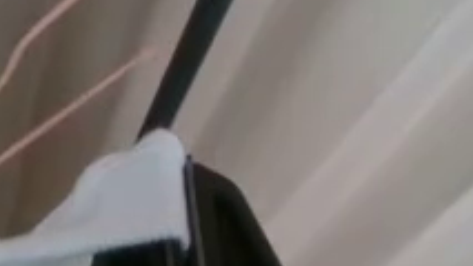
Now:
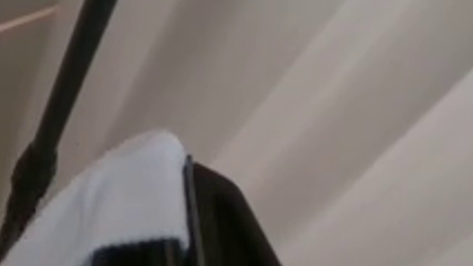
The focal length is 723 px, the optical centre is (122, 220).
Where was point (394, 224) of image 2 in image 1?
out of view
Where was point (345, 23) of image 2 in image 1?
[415, 78]
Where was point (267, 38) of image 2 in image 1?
[336, 93]
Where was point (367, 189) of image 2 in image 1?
[436, 241]
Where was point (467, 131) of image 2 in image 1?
out of view
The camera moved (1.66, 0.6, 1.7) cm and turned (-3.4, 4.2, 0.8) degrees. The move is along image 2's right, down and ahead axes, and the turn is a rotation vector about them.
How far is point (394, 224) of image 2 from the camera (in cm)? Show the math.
Same point in image 1: out of view, so can't triangulate
Depth by eye: about 90.5 cm
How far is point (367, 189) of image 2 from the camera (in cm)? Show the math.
Same point in image 1: (436, 241)
Lens distortion: small
Without the rotation = (436, 241) rotated by (3.4, -4.2, -0.8) degrees = (375, 194)
Parallax in x = 375 - 367 = 8 px, too small to triangulate
Depth by eye: about 83.8 cm
